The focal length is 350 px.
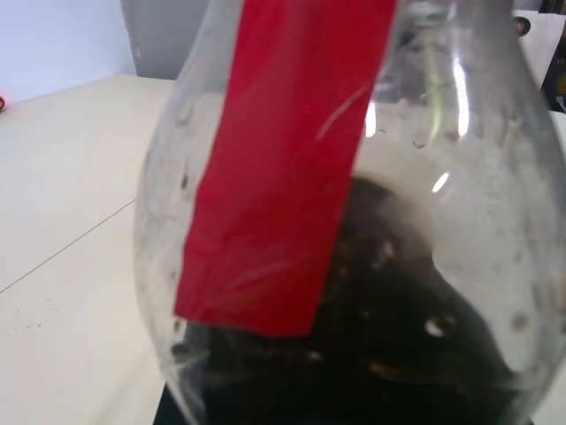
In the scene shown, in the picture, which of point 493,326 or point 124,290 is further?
point 124,290

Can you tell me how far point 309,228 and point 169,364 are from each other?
54mm

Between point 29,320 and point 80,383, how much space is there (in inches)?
2.51

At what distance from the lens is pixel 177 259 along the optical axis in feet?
0.423

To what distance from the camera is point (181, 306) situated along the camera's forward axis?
10.7 centimetres

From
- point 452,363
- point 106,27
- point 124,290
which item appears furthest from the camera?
point 106,27

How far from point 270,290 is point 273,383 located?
0.076 feet

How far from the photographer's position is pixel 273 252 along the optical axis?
0.102m

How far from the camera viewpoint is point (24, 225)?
11.69 inches

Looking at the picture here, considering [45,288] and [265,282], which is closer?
[265,282]

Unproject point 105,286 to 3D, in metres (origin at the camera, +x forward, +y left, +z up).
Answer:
(0.242, 0.123, -0.050)

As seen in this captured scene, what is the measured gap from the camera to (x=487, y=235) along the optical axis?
5.23 inches

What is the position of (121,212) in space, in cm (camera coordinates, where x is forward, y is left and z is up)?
(31.7, 14.6, 0.2)

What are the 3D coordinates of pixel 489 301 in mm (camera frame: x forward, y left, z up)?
(117, -70, -30)

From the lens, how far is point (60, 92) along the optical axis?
0.662 meters

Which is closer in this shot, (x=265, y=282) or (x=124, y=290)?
(x=265, y=282)

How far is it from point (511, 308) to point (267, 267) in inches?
3.33

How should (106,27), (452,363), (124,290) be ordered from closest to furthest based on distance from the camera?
(452,363), (124,290), (106,27)

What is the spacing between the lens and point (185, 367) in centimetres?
8.9

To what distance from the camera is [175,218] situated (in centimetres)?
14.7

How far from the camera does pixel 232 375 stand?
0.083 m

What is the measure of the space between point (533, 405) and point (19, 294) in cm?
28.4

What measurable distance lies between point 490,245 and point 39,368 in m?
0.231
